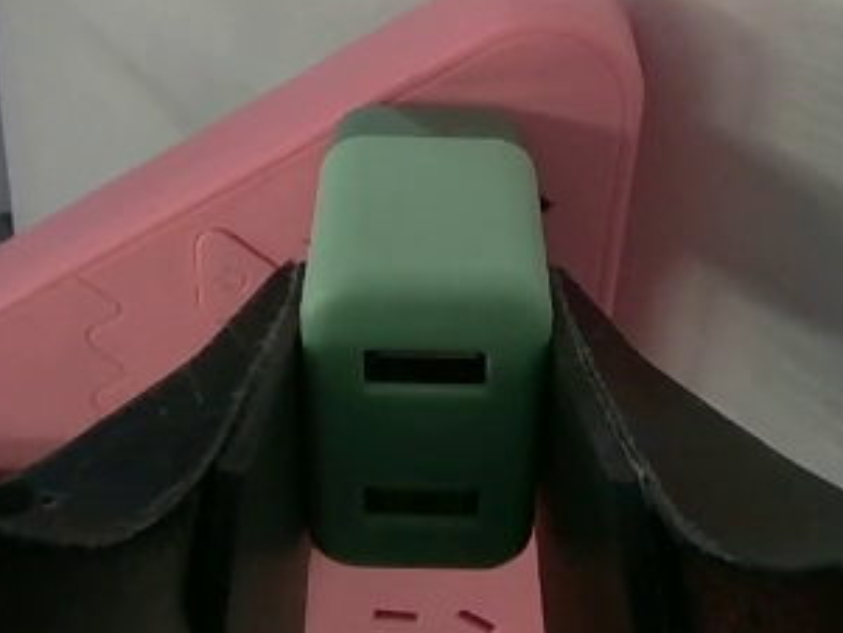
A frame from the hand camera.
An arm moving in from the image's right side grabs the first object it reaches horizontally. Which is it, the green plug at <429, 284> or the pink socket at <74, 315>?
A) the pink socket B) the green plug
=> B
Suppose a straight sweep across the picture passes the pink socket at <74, 315> and then the green plug at <429, 284>. Does it end on the right or left side?
A) left B) right
=> B
